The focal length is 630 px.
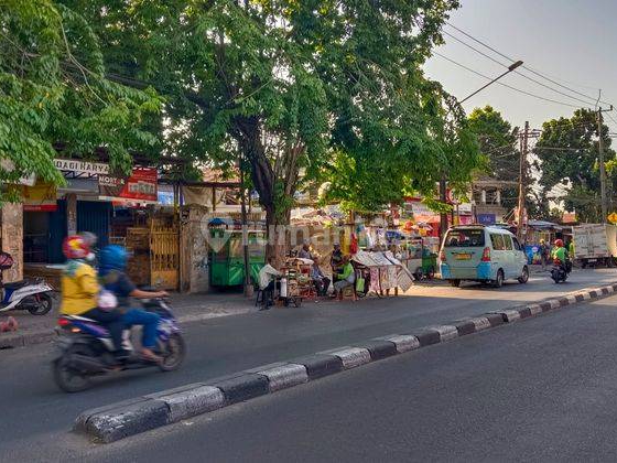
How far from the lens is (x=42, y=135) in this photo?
884 cm

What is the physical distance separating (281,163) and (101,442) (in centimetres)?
1268

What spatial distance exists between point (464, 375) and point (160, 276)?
1200 centimetres

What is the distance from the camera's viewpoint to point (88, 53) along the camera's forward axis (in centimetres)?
1142

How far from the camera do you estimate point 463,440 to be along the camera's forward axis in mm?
4850

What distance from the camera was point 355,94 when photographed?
49.5 ft

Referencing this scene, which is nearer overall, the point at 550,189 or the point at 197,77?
the point at 197,77

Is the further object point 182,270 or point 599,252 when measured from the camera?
point 599,252

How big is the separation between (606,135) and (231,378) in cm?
4431

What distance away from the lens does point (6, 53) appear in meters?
9.55

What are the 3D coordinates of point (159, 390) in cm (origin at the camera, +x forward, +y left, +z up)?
(656, 156, -166)

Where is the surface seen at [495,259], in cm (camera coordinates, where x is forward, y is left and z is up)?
(2020, -599, -90)

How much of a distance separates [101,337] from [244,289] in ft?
35.5

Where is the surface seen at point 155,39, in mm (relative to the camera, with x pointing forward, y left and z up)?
(12609, 3065, 3862)

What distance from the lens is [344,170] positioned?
2074 centimetres

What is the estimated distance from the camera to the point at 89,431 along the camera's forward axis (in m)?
5.12

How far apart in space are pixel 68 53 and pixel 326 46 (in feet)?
22.8

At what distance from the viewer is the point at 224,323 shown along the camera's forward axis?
494 inches

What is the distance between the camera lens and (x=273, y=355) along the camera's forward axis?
336 inches

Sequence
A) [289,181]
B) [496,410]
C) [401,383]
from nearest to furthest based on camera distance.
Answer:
[496,410], [401,383], [289,181]

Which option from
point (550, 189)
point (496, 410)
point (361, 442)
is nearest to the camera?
point (361, 442)

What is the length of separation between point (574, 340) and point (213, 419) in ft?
21.0

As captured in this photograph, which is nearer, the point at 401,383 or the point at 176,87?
the point at 401,383
